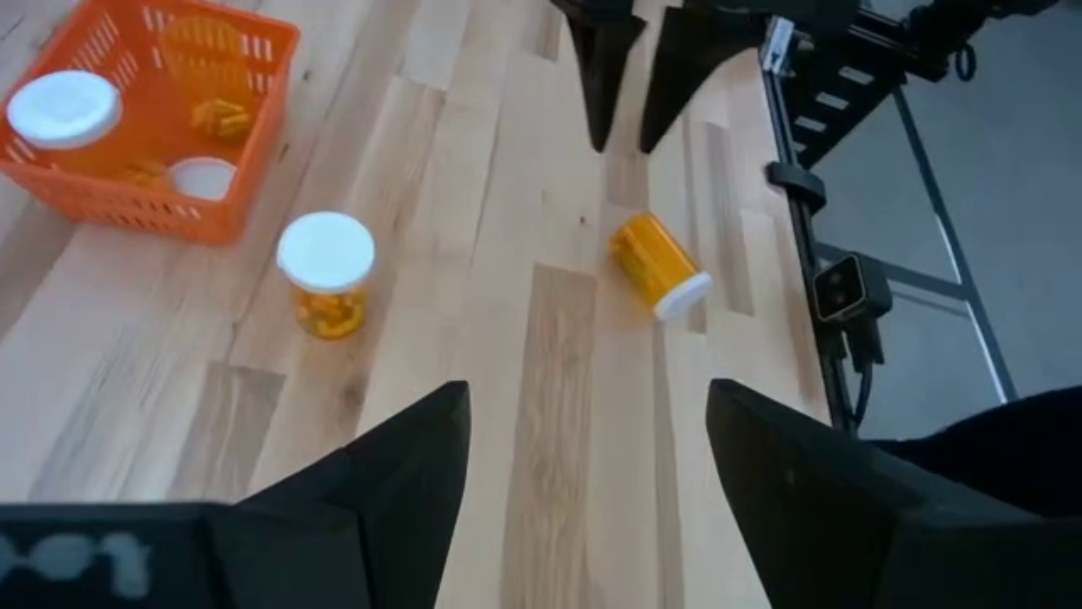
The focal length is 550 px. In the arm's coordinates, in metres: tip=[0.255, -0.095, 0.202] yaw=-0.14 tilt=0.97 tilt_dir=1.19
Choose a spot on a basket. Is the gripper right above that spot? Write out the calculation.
Basket: at (107, 43)
Where the gripper would land: (430, 561)
Offset right in the image ~ -0.231 m
Offset up in the image ~ 0.265 m
Image right, in the arm's axes = (cos(yaw), sin(yaw)) = (cos(-0.14), sin(-0.14)) = (0.990, -0.140)
Image up, in the arm's axes = (-sin(yaw), cos(yaw)) = (0.140, 0.990)
Move = offset right * image right + offset up * image up = -0.231 * (0.990, -0.140) + 0.265 * (0.140, 0.990) = (-0.192, 0.295) m
Goal = tip + move = (0.255, -0.095) + (-0.192, 0.295) = (0.063, 0.200) m
Length of the move = sqrt((-0.192)**2 + 0.295**2) = 0.352 m
Lined up (within 0.02 m)? 0.352 >= 0.02, so no
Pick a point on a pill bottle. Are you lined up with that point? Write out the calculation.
Pill bottle: at (325, 246)
Where the gripper would land: (430, 561)
Offset right in the image ~ -0.078 m
Offset up in the image ~ 0.129 m
Image right, in the arm's axes = (cos(yaw), sin(yaw)) = (cos(-0.14), sin(-0.14)) = (0.990, -0.140)
Image up, in the arm's axes = (-sin(yaw), cos(yaw)) = (0.140, 0.990)
Move = offset right * image right + offset up * image up = -0.078 * (0.990, -0.140) + 0.129 * (0.140, 0.990) = (-0.059, 0.139) m
Goal = tip + move = (0.255, -0.095) + (-0.059, 0.139) = (0.196, 0.044) m
Length of the move = sqrt((-0.059)**2 + 0.139**2) = 0.151 m
Lined up (within 0.02 m)? 0.151 >= 0.02, so no
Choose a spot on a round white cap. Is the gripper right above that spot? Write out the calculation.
Round white cap: at (688, 293)
Where the gripper would land: (430, 561)
Offset right in the image ~ 0.150 m
Offset up in the image ~ 0.171 m
Image right, in the arm's axes = (cos(yaw), sin(yaw)) = (cos(-0.14), sin(-0.14)) = (0.990, -0.140)
Image up, in the arm's axes = (-sin(yaw), cos(yaw)) = (0.140, 0.990)
Move = offset right * image right + offset up * image up = 0.150 * (0.990, -0.140) + 0.171 * (0.140, 0.990) = (0.172, 0.148) m
Goal = tip + move = (0.255, -0.095) + (0.172, 0.148) = (0.427, 0.053) m
Length of the move = sqrt(0.172**2 + 0.148**2) = 0.227 m
Lined up (within 0.02 m)? 0.227 >= 0.02, so no
